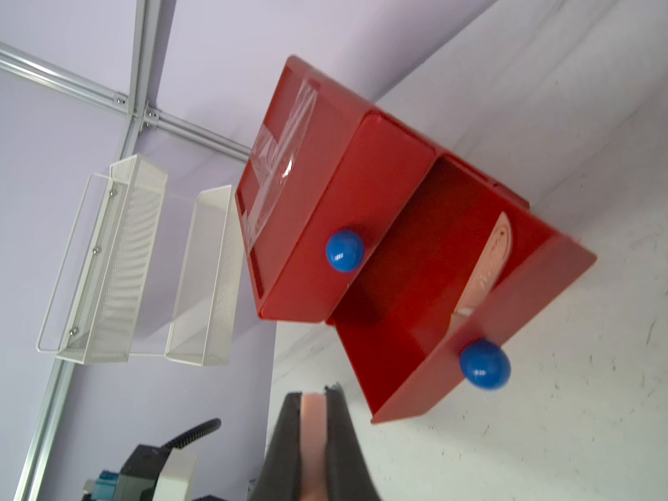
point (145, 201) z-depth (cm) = 50.1
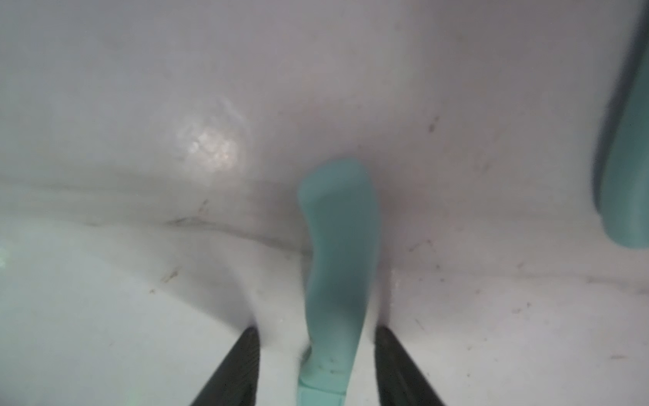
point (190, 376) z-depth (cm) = 10.9
